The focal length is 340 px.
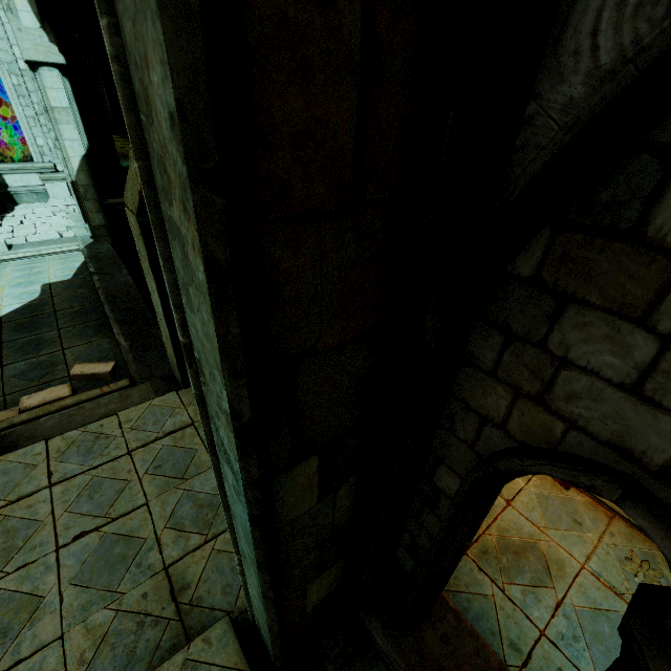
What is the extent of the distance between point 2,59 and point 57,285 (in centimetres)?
1122

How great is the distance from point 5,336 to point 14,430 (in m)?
2.87

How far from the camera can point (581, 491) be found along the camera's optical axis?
4.69m

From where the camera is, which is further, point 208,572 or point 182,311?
point 208,572

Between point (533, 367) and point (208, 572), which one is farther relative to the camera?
point (208, 572)

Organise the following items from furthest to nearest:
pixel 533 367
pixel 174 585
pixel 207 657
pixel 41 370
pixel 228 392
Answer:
pixel 41 370 → pixel 174 585 → pixel 207 657 → pixel 533 367 → pixel 228 392

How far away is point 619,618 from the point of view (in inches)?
137

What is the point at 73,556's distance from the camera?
366 cm

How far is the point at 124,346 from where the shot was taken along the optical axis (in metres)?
6.49

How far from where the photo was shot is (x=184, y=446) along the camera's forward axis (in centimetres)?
487

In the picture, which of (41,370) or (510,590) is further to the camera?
(41,370)

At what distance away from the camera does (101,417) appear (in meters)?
5.33

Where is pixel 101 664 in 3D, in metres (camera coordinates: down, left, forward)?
(2.89, 2.06, 2.95)

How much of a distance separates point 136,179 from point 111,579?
14.8ft

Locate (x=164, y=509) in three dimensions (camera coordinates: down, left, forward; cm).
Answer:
(212, 209, 409)

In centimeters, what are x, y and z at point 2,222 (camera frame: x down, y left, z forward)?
(-423, 1250, 1259)

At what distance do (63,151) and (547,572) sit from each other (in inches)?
595

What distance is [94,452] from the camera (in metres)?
4.70

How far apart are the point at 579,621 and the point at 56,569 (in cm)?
547

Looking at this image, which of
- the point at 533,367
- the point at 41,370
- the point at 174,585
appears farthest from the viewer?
the point at 41,370

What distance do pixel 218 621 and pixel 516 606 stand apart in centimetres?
302

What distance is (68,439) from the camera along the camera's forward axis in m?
4.85

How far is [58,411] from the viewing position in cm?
539
